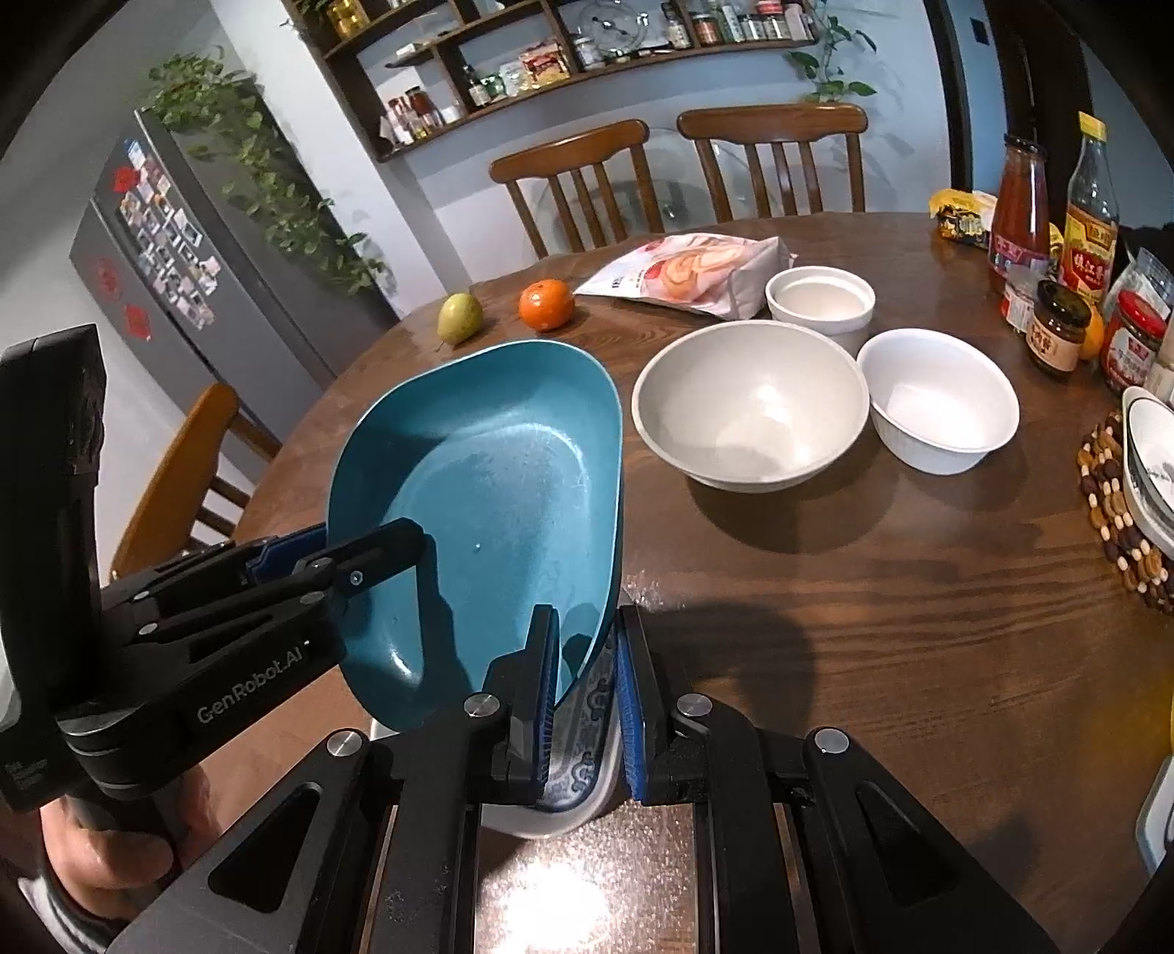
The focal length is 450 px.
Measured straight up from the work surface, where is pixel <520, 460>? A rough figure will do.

12 cm.

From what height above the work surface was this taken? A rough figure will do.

23 cm.

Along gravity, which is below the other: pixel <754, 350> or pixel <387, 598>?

Pixel <754, 350>.

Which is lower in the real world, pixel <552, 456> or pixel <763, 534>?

Pixel <763, 534>.

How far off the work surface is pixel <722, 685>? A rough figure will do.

0 cm.

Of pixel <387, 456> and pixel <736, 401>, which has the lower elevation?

Pixel <736, 401>.

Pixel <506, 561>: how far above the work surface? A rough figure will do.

11 cm.

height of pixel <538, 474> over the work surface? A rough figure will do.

12 cm.

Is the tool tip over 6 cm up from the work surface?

Yes.

